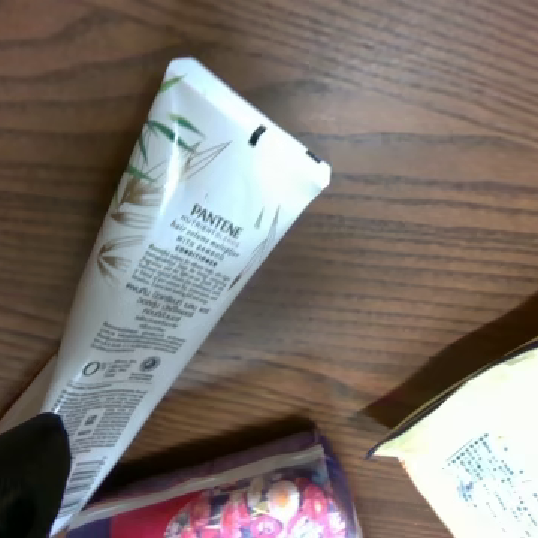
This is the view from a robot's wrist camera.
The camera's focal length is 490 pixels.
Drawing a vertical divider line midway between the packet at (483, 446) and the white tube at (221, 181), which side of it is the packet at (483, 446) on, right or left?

right

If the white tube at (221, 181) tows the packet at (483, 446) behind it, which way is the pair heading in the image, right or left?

left

